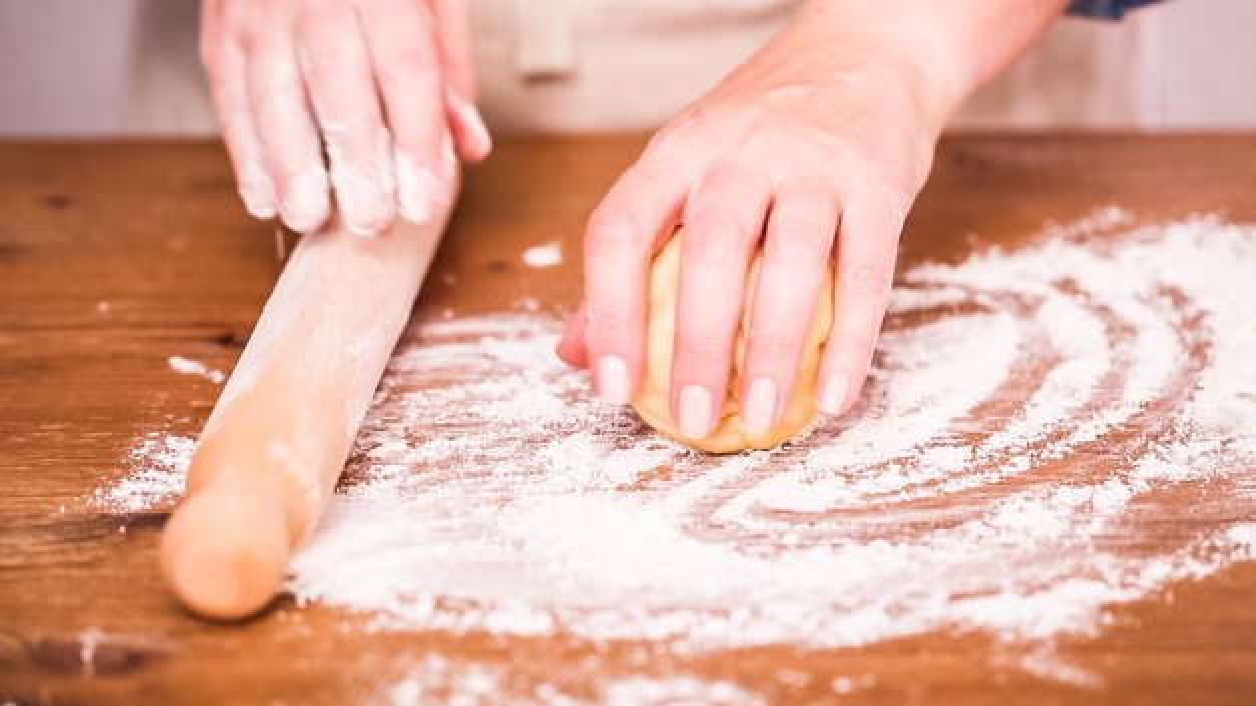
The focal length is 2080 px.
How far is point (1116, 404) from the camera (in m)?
0.785
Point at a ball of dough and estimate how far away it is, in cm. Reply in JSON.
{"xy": [729, 416], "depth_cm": 74.5}
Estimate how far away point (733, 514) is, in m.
0.713
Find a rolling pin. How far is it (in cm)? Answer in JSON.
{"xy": [291, 414], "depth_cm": 71.1}
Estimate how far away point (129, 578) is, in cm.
68.1
